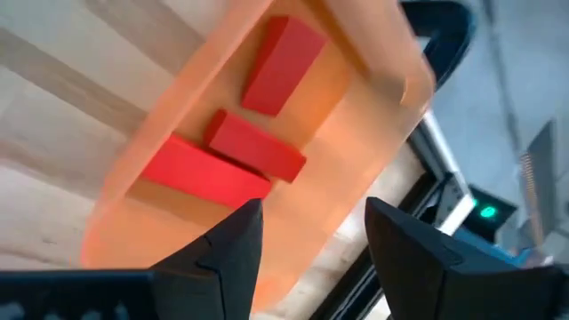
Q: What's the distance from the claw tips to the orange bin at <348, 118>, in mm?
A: 142 mm
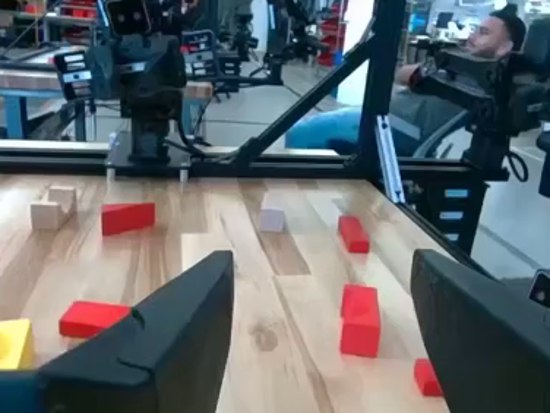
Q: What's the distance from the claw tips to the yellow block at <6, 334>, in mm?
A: 304 mm
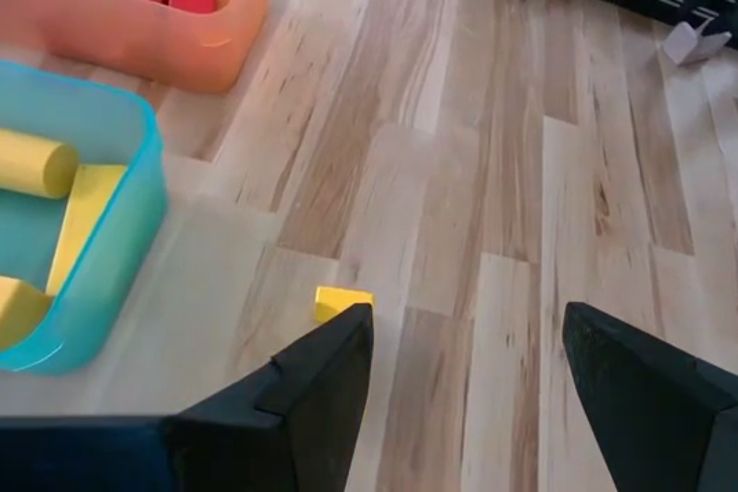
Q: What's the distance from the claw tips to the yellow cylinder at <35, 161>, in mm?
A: 240 mm
